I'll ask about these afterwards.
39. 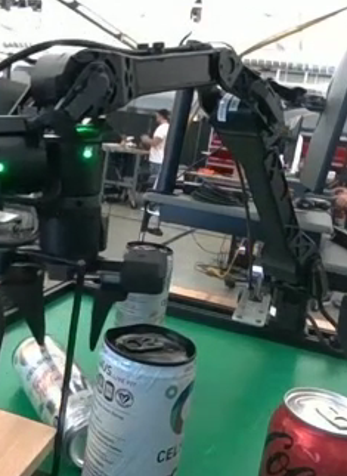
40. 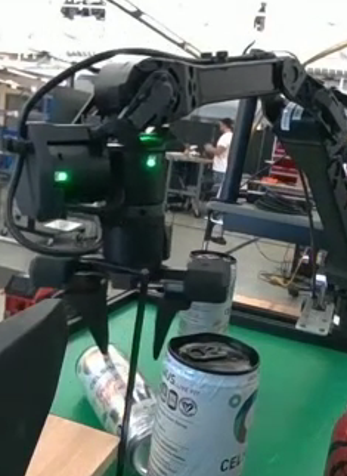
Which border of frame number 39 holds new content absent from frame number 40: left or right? right
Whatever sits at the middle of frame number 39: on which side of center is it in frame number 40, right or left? right
